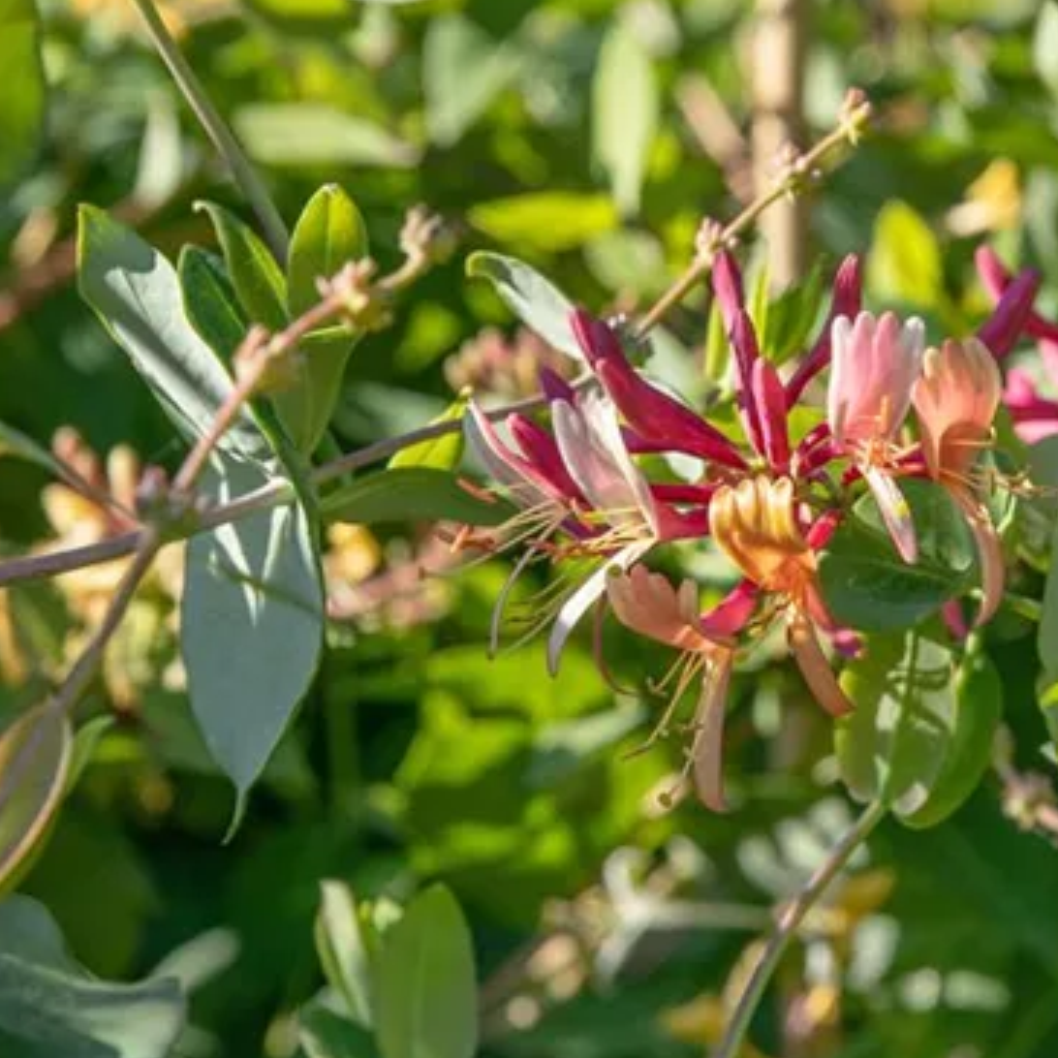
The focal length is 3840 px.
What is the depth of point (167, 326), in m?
0.562
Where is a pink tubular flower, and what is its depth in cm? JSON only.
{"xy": [745, 483], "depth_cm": 56.1}
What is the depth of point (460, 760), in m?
0.803
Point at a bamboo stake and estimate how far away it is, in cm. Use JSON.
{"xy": [780, 33], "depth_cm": 88.0}
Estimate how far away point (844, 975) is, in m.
0.787
